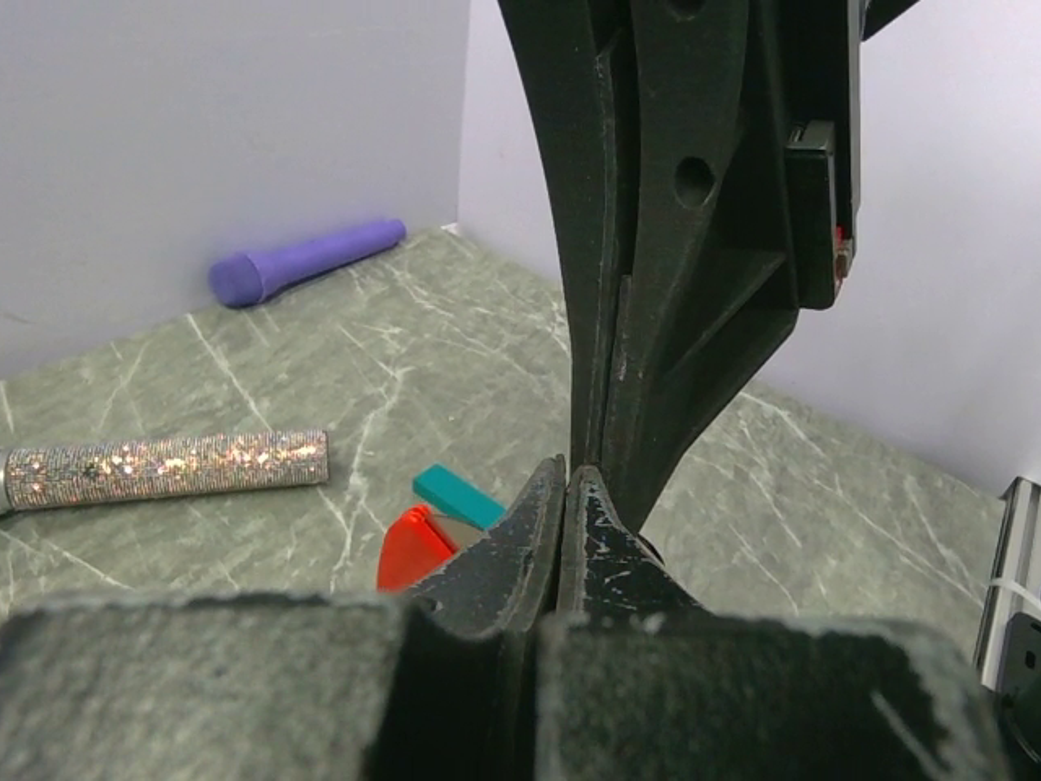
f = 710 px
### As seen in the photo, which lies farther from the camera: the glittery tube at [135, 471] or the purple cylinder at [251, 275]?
purple cylinder

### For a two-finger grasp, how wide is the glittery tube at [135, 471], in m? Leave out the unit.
0.038

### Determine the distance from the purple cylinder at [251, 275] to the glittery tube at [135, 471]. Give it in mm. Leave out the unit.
260

